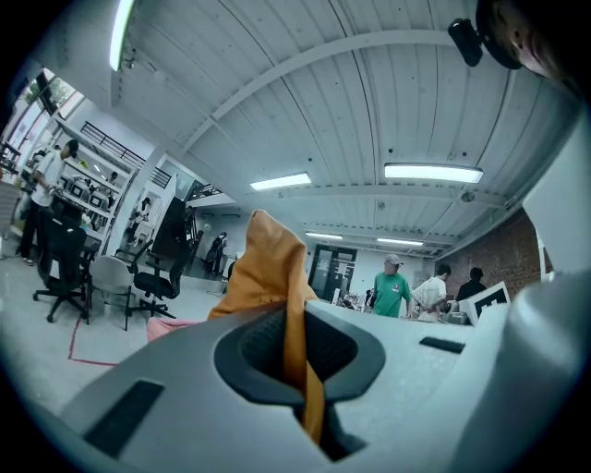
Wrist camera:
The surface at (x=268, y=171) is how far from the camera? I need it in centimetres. I'd estimate 261.7 cm.
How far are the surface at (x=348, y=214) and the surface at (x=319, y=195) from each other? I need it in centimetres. That's roughly 124.6 cm.
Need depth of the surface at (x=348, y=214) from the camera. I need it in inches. The surface at (x=348, y=214) sits about 134.8 in away.
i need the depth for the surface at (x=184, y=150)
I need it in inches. I'd say 80.8 in.
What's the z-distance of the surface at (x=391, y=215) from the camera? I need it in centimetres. I'd estimate 280.5 cm.
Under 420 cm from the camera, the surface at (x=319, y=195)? yes
